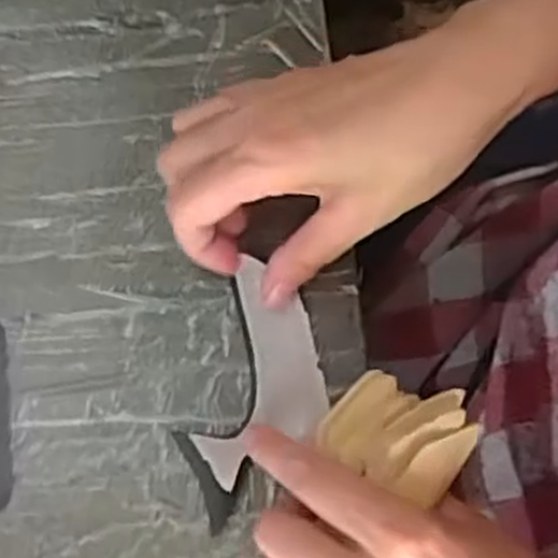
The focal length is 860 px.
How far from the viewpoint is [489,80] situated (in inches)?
12.47

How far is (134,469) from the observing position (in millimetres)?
360

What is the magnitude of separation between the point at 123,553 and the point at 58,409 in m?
0.066

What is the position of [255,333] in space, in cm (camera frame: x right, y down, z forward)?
(-1.1, 2.4, 37.2)

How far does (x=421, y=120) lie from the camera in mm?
317

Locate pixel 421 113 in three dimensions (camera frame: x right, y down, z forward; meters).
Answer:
(0.050, -0.060, 0.317)

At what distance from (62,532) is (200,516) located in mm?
58

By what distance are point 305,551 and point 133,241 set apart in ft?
0.507

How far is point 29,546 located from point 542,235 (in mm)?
277

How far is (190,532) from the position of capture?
356mm

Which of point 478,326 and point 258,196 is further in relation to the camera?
point 478,326

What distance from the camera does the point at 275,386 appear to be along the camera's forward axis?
1.196ft

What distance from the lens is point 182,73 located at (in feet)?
1.314

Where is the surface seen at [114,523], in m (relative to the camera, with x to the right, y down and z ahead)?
(-0.069, 0.102, 0.355)

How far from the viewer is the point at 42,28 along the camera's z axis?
399 mm

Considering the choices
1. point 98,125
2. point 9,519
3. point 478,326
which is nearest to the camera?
point 9,519

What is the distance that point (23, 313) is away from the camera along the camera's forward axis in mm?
372

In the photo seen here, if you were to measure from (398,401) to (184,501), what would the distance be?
3.96 inches

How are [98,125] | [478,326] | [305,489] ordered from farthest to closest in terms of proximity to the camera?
1. [478,326]
2. [98,125]
3. [305,489]

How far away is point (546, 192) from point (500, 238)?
0.031m

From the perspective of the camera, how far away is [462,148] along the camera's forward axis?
0.322 metres

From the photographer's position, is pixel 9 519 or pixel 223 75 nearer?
pixel 9 519
